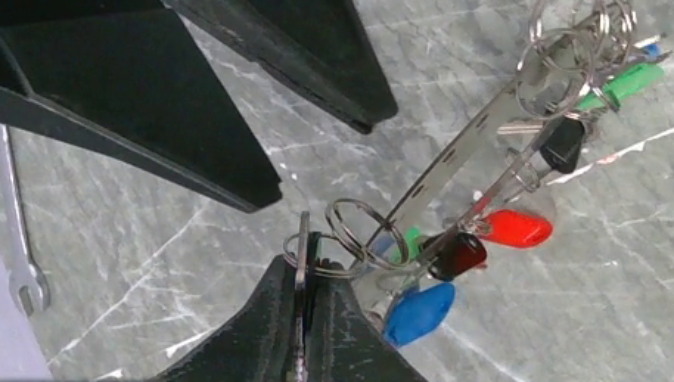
(1) distance from camera to point 611,223? A rough figure will do. Answer in a sentence.
Solution: Relative to the camera, point 611,223 sits at a depth of 318 millimetres.
(2) Would you say point 242,193 or point 649,303 is farther from the camera? Answer in a sentence.
Solution: Seen from the camera, of point 242,193 and point 649,303 the further one is point 649,303.
(3) Checking: how far is point 367,381 from my camera right now? A rough figure will do. Answer in a sentence.
Solution: From the lens, point 367,381 is about 77 millimetres away.
(4) From this vantage point, how far off is point 217,282? A rough figure will do. Answer in a sentence.
Solution: The z-distance from the camera to point 217,282 is 461 millimetres.
